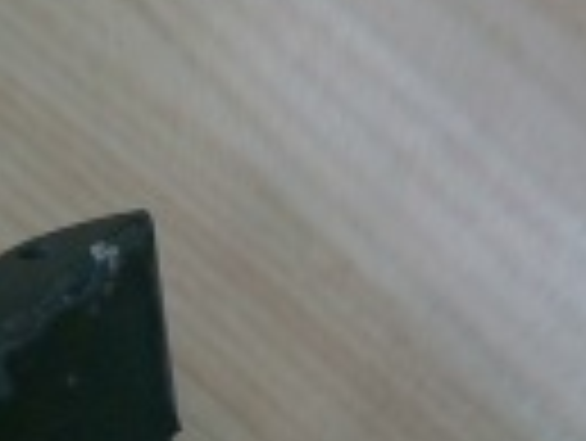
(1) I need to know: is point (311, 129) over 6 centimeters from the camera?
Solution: yes
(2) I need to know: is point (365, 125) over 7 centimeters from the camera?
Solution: yes
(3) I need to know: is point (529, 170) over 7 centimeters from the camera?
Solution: yes
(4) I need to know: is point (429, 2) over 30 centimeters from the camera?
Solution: no
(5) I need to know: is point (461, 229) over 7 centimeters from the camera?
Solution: yes
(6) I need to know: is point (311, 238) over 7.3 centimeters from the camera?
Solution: yes
